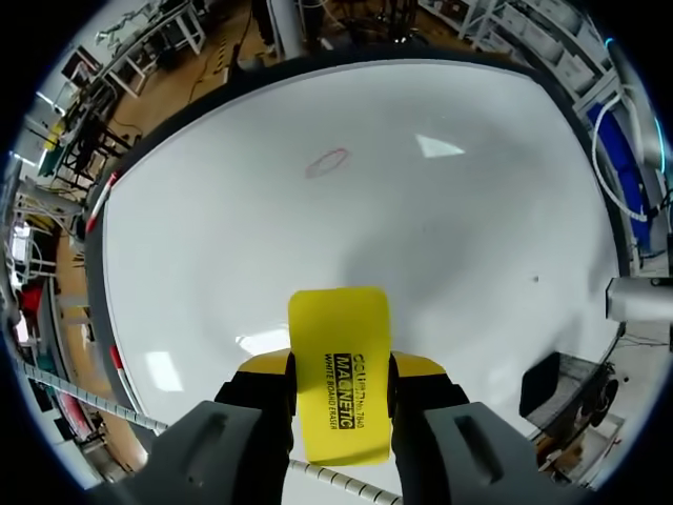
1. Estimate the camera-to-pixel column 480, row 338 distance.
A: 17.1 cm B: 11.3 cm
A: 17.1 cm
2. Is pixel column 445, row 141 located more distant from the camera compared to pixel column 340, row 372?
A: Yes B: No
A: Yes
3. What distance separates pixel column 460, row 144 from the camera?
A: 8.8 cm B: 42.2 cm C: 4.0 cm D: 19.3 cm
D: 19.3 cm
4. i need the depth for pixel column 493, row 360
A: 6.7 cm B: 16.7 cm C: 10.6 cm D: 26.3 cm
B: 16.7 cm
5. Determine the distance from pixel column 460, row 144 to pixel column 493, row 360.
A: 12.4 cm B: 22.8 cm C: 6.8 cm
B: 22.8 cm
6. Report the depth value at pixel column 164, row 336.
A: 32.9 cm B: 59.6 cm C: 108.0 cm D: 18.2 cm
D: 18.2 cm
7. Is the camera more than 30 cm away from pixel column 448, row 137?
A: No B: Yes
A: No
